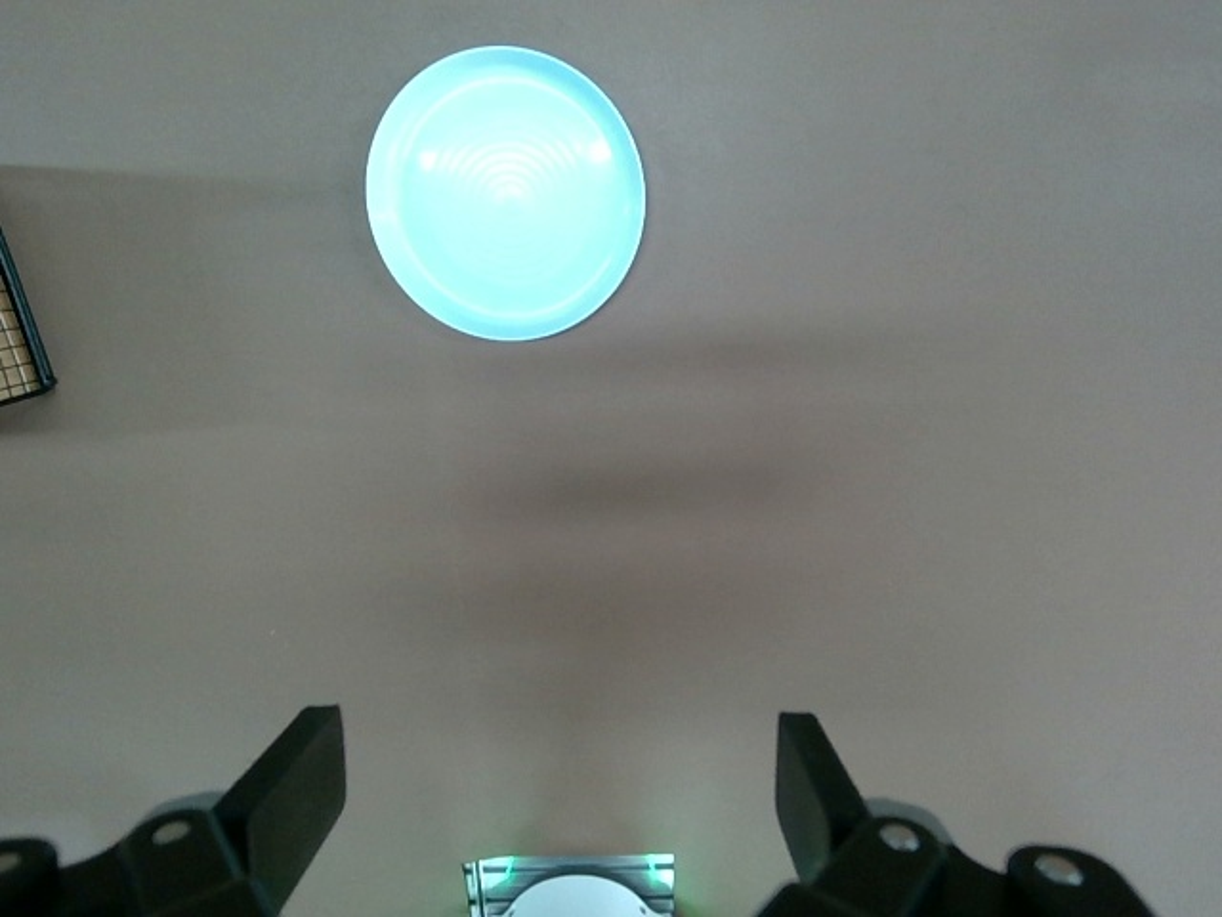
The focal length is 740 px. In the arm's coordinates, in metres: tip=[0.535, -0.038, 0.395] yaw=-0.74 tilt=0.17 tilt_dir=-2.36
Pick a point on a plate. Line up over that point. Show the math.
Plate: pixel (503, 176)
Going straight down, the gripper lands at: (599, 389)
Gap right in the picture ≈ -0.062 m
Gap up in the picture ≈ 0.149 m
Picture right, in the arm's axes = (cos(yaw), sin(yaw)) = (cos(-0.74), sin(-0.74)) = (0.738, -0.674)
Picture up, in the arm's axes = (-sin(yaw), cos(yaw)) = (0.674, 0.738)
Move = gap right × picture right + gap up × picture up = -0.062 × (0.738, -0.674) + 0.149 × (0.674, 0.738) = (0.055, 0.152) m
Target = tip + move = (0.535, -0.038) + (0.055, 0.152) = (0.590, 0.114) m
Distance to move = √(0.055² + 0.152²) = 0.162 m
Already lined up (within 0.02 m)? 0.162 ≥ 0.02, so no
